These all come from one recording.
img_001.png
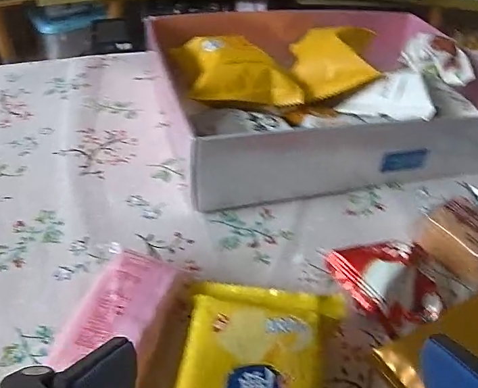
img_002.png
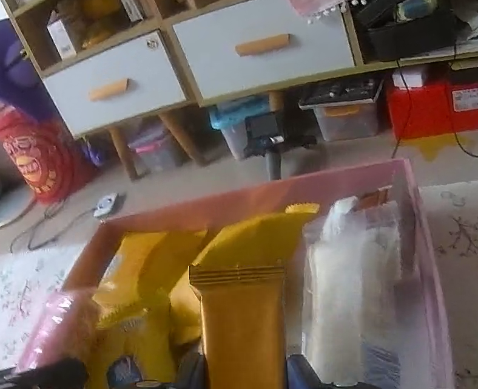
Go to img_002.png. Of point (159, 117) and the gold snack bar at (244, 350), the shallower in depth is the gold snack bar at (244, 350).
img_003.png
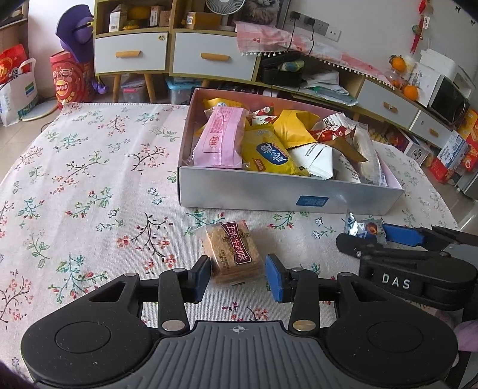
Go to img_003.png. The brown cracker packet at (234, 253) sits 0.151m from the camera.
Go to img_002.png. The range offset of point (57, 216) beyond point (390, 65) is 0.389m.
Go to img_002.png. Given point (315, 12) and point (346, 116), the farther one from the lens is point (346, 116).
